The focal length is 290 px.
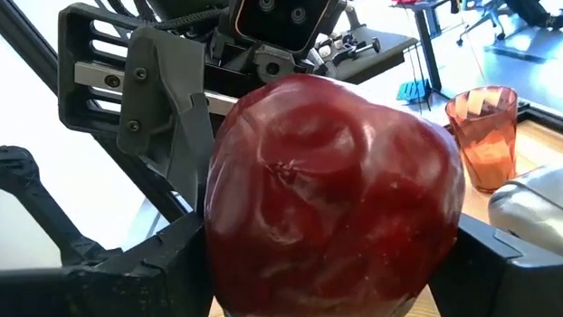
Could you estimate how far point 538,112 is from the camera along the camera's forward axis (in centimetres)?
57.5

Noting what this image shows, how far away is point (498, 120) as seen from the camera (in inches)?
16.47

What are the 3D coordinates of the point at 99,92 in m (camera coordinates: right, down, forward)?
(-0.086, -0.031, 0.140)

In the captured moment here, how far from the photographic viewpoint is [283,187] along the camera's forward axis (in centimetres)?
6.5

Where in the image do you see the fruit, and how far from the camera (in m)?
[333,213], 0.065 m

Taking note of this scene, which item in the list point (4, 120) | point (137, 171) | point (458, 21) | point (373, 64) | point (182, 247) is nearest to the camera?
point (182, 247)

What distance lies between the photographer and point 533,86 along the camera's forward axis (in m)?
2.26

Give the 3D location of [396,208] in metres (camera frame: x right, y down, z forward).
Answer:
(0.026, 0.011, 0.065)

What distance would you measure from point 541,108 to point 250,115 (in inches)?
29.17

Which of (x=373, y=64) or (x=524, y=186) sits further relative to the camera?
(x=373, y=64)

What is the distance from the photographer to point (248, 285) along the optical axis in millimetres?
72

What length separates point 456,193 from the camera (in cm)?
7.1

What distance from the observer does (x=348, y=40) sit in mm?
1109

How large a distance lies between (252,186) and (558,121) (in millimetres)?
708

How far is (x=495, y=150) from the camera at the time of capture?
0.44 meters

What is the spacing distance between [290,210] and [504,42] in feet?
13.28

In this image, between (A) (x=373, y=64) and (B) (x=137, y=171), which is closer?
(B) (x=137, y=171)
